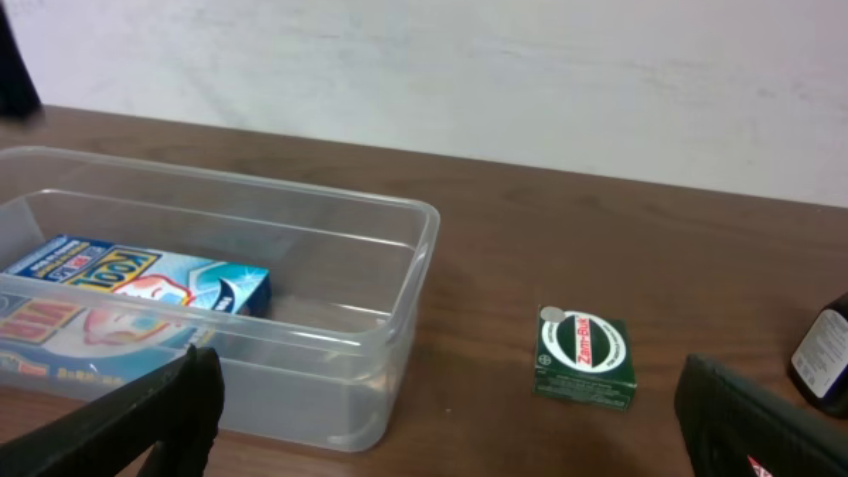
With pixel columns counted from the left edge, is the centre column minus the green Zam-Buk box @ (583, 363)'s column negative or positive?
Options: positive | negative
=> negative
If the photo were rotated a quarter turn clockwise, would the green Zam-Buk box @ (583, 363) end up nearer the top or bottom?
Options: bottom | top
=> bottom
